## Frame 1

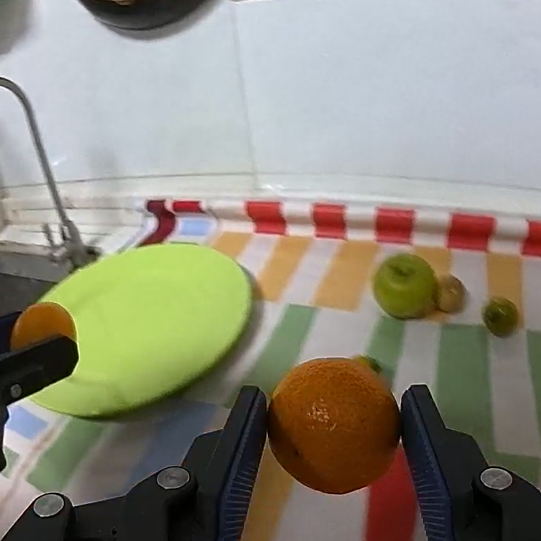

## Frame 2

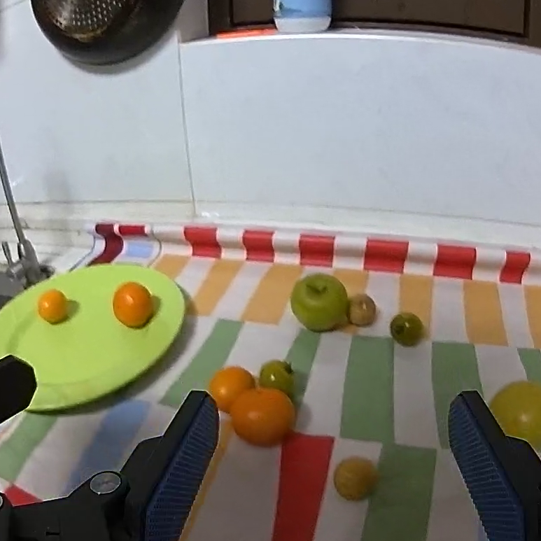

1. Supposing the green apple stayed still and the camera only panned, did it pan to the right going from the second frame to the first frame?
No
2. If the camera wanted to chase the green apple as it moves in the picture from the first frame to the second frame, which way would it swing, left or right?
Left
